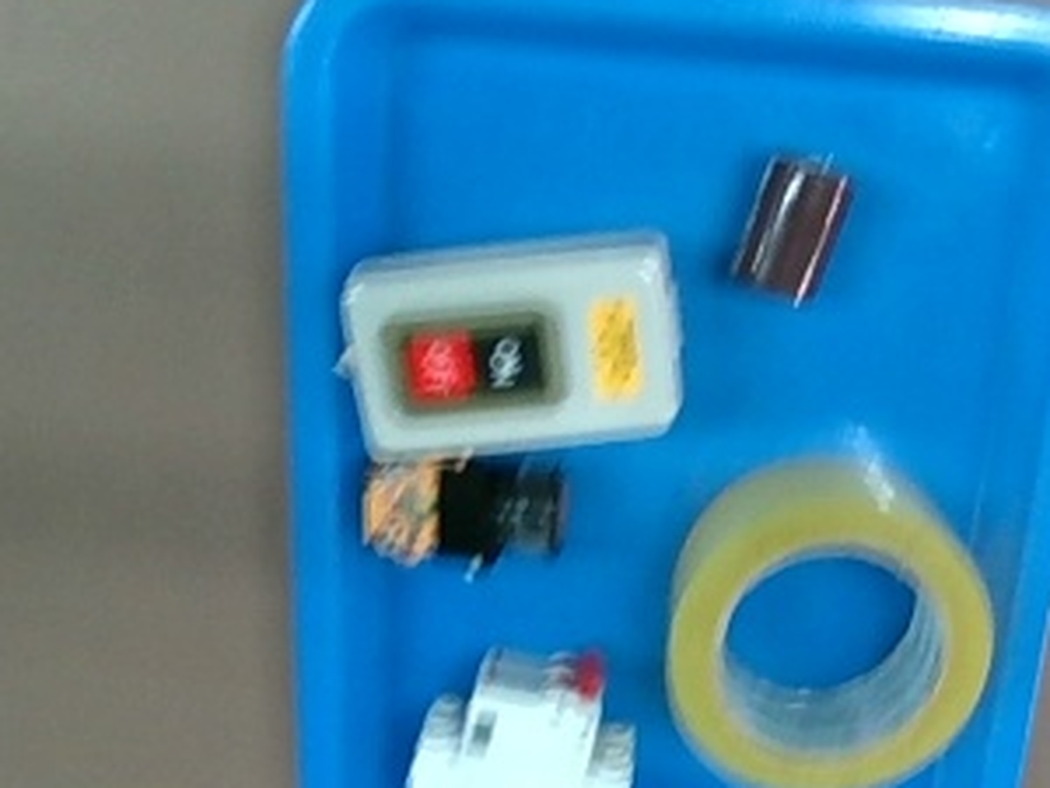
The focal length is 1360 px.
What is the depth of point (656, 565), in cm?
50.0
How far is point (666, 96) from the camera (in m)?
0.439
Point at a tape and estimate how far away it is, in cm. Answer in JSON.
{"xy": [848, 740], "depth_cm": 48.7}
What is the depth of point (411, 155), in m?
0.443
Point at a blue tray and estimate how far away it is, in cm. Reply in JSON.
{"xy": [474, 96], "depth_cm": 43.8}
